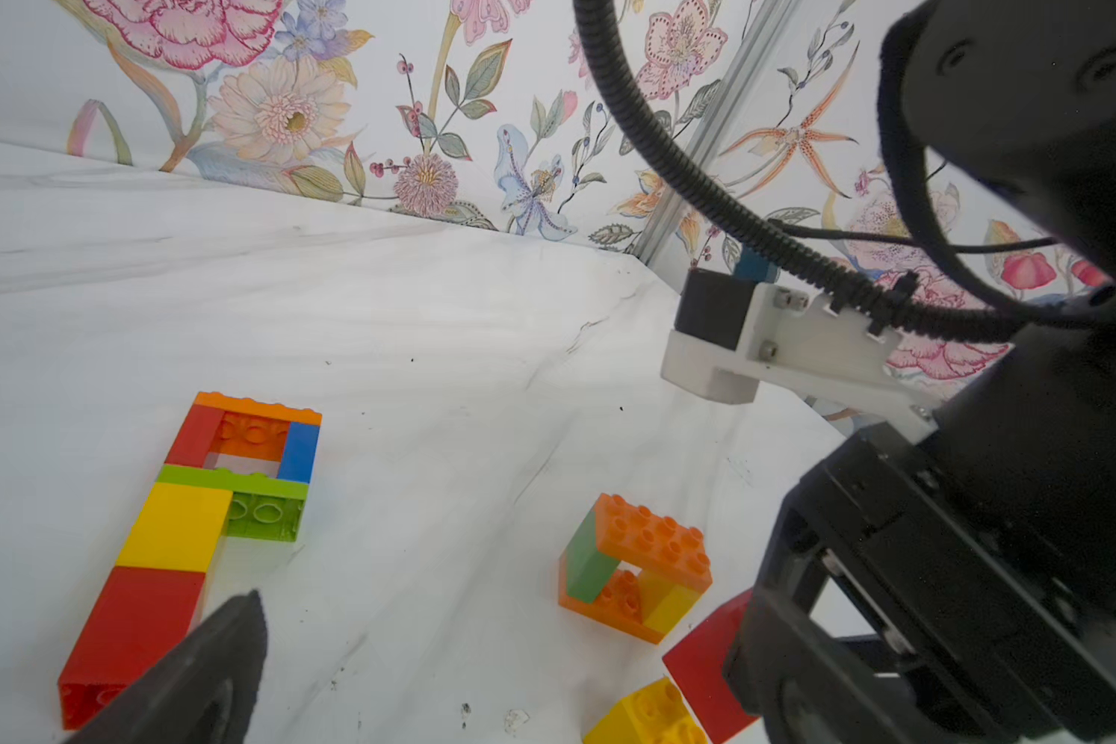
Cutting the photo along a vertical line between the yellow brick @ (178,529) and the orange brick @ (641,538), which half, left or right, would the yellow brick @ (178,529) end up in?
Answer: left
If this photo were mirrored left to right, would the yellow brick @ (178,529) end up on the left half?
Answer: no
